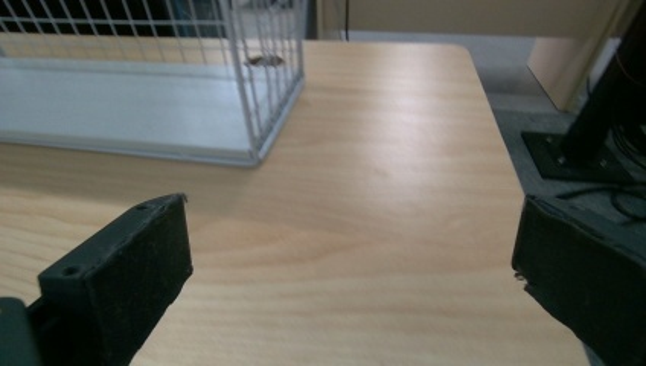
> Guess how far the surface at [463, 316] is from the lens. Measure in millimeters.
Close to 175 millimeters.
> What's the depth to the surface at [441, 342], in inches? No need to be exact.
7 inches or so.
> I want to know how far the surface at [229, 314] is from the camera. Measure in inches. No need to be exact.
I'd estimate 7 inches.
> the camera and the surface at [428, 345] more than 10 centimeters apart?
yes
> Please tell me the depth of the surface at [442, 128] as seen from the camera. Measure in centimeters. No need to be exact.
Maybe 31 centimeters.
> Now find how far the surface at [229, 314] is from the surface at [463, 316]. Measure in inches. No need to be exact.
Just about 5 inches.
